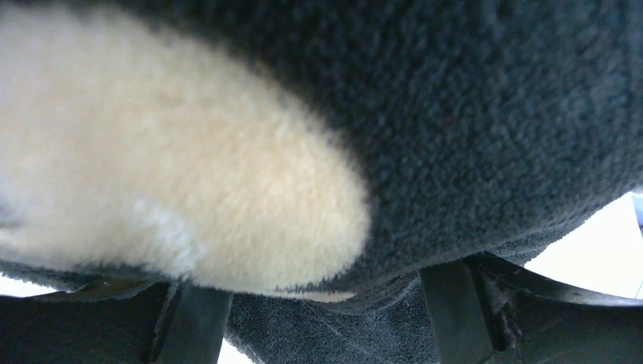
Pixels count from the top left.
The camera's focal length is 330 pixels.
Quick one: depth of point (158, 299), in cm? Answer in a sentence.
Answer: The z-distance from the camera to point (158, 299) is 7.4 cm.
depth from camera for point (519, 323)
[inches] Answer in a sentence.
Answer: In this image, the depth of point (519, 323) is roughly 2.6 in.
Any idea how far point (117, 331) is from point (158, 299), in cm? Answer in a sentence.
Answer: In the real scene, point (117, 331) and point (158, 299) are separated by 1.4 cm, point to point.
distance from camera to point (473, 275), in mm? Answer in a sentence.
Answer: From where the picture was taken, point (473, 275) is about 87 mm away.
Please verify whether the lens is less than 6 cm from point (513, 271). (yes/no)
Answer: no
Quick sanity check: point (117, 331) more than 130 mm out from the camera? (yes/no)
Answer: no
